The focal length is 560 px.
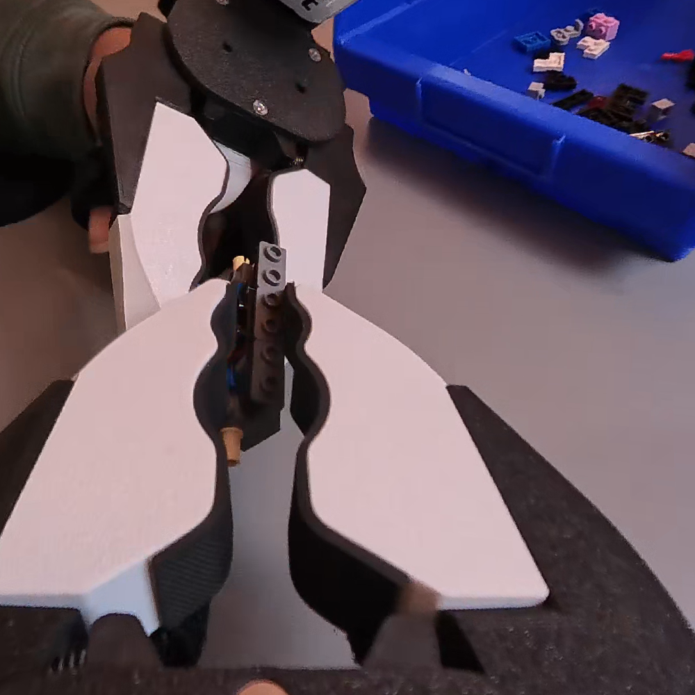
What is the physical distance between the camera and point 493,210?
29.1 centimetres

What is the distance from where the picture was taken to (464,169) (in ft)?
1.022

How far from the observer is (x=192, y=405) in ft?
0.288

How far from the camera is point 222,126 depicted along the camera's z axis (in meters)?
0.186

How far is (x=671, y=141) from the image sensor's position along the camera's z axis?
30.5 centimetres

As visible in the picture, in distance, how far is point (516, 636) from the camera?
0.211 feet

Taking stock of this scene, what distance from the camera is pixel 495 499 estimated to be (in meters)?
0.080

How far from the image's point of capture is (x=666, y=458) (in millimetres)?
212
